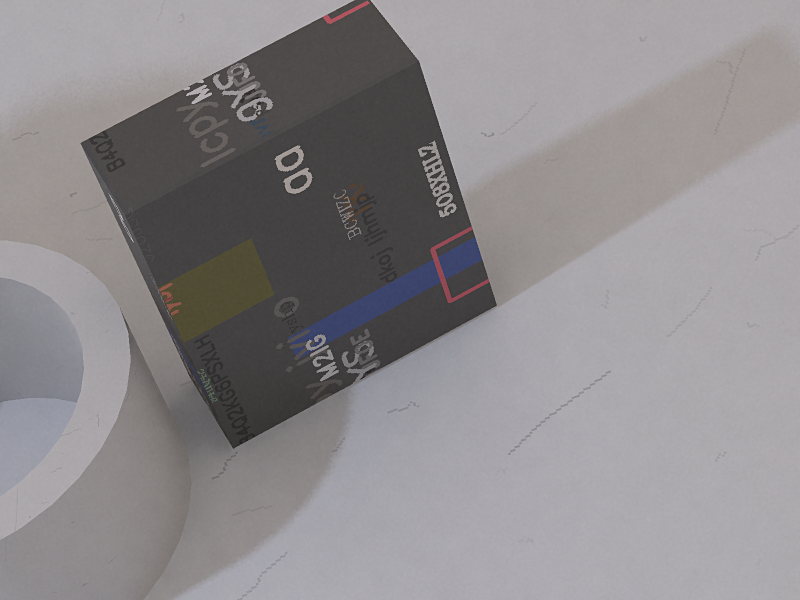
**Question:** From this vantage point, how far off is the spot at (486, 307) in centimeters?
**Answer:** ~64.7 cm

**Question:** depth from camera for the box at (296, 218)
Use centimeters.
**Answer:** ~59.9 cm

**Question:** How far is the spot at (354, 247) from me, looking through this camera in centimeters?
**Answer:** ~61.4 cm

**Question:** Less than 35 cm between the lens and the spot at (88, 382)? Write 1 for yes and 0 for no.
**Answer:** 0

**Question:** What's the z-distance of the spot at (293, 199) from the camera in centimeters?
**Answer:** ~59.5 cm

